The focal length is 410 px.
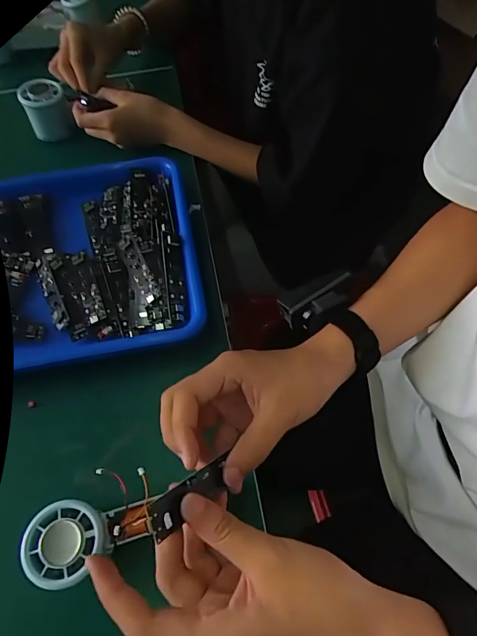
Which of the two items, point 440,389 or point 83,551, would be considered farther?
point 440,389

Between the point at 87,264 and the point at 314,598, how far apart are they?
14.60 inches

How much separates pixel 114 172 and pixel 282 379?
0.352 metres

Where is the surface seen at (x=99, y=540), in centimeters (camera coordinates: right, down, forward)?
(-10.3, 16.5, 30.3)

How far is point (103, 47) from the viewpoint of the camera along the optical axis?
61.5 cm

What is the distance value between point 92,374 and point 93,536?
0.159m

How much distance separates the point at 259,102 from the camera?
0.500 metres

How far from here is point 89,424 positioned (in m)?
0.394

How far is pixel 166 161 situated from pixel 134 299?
18.8 centimetres

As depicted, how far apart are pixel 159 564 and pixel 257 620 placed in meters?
0.069

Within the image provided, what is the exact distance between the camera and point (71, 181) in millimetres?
497

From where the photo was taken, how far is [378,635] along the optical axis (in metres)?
0.227

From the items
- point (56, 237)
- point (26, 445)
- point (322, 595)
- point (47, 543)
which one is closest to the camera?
point (322, 595)

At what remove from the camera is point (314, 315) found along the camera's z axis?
1.181 feet

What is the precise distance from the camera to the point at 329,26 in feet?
1.263

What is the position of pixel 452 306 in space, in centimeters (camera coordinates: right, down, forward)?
(19.5, -1.0, 37.4)

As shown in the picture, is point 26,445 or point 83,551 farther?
point 26,445

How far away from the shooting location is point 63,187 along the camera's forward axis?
495 millimetres

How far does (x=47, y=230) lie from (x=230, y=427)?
32.0 cm

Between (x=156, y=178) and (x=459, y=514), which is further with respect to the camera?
(x=156, y=178)

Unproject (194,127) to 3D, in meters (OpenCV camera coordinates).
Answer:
(-0.057, -0.247, 0.531)

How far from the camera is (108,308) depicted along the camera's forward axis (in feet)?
1.408

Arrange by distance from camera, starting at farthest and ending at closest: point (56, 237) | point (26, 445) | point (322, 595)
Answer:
point (56, 237)
point (26, 445)
point (322, 595)
